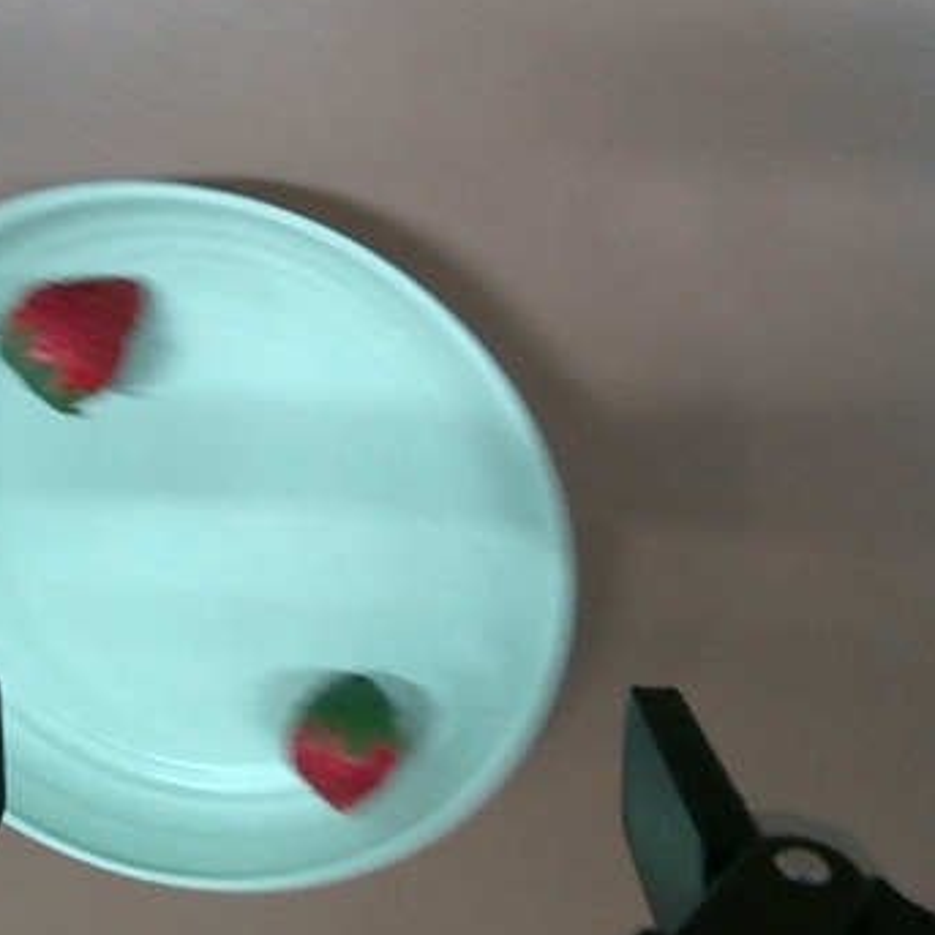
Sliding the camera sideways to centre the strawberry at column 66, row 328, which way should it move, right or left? left
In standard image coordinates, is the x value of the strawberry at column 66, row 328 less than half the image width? yes
